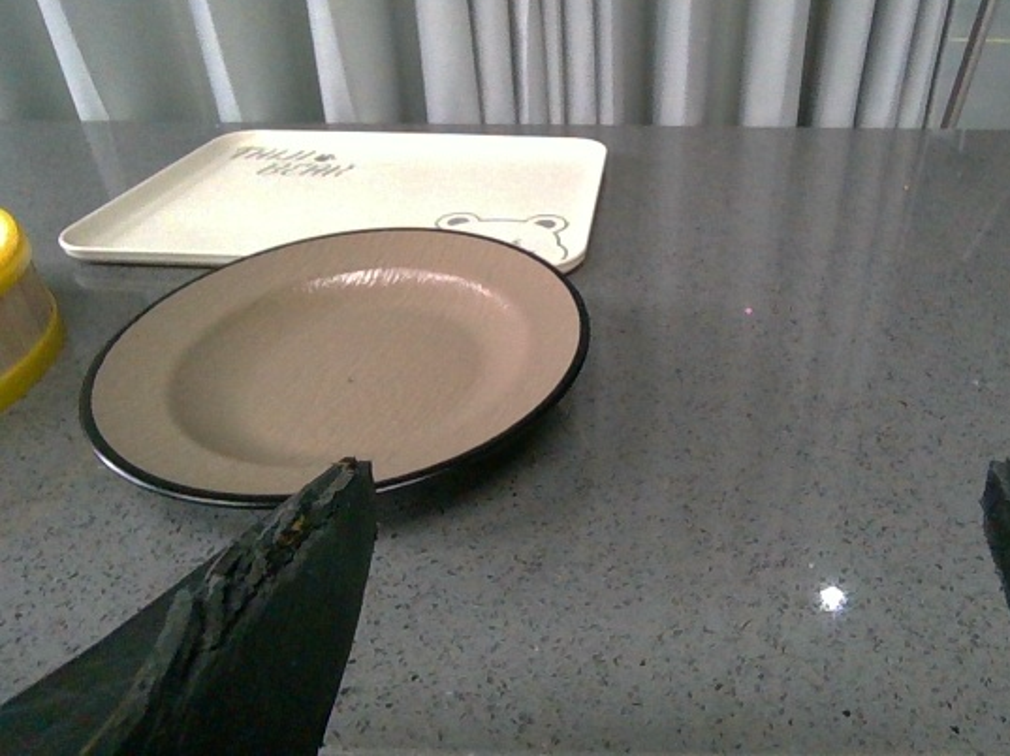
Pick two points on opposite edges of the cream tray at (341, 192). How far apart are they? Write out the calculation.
Real span ≈ 37.3 cm
Edge pixels: (120, 196), (595, 203)
Span in pixels = sqrt((595 - 120)^2 + (203 - 196)^2) = 475 px
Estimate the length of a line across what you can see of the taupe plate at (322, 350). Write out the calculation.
Real span ≈ 21.5 cm
Edge pixels: (82, 401), (589, 331)
Span in pixels = sqrt((589 - 82)^2 + (401 - 331)^2) = 512 px
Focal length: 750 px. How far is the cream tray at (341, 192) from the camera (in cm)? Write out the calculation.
Depth = focal length * real span / span in pixels = 750 * 37.3 / 475 = 58.9 cm
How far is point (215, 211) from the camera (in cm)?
58.8
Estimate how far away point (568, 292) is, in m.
0.39
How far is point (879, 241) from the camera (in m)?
0.55
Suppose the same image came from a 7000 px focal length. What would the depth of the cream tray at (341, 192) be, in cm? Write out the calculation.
Depth = focal length * real span / span in pixels = 7000 * 37.3 / 475 = 549.7 cm
